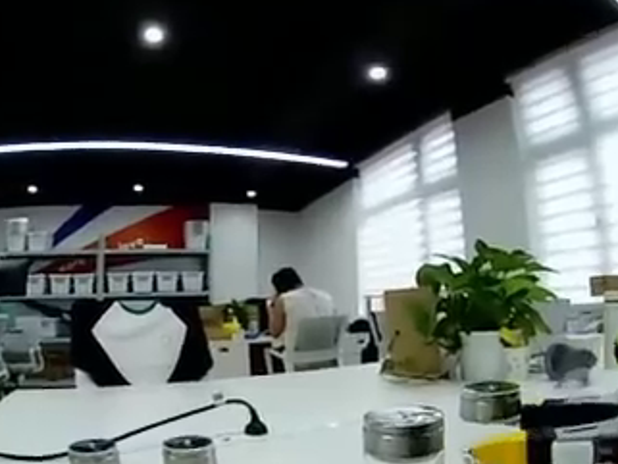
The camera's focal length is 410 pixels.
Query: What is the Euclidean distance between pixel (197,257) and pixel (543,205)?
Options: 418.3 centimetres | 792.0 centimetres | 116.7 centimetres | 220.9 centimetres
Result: 418.3 centimetres
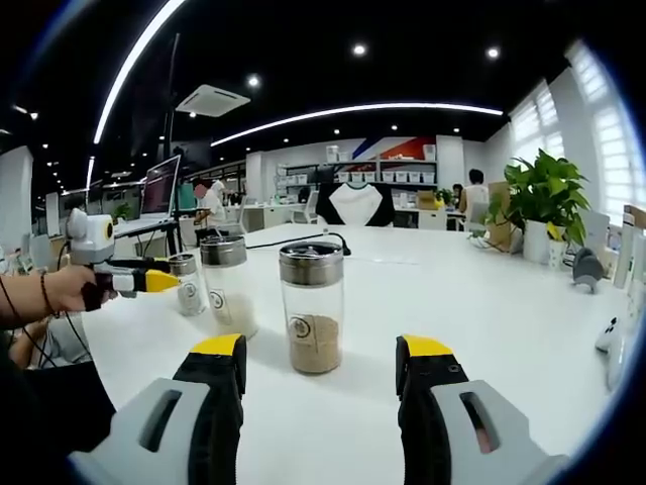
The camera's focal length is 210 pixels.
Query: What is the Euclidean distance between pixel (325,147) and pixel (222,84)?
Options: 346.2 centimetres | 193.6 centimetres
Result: 346.2 centimetres
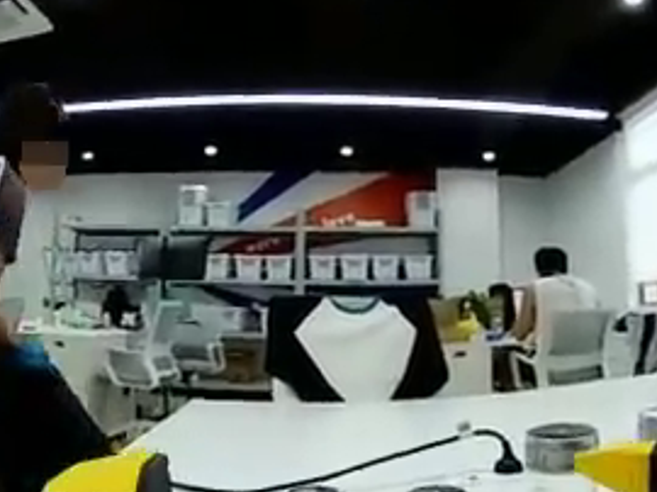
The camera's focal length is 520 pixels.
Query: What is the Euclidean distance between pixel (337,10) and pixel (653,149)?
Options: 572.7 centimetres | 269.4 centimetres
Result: 269.4 centimetres
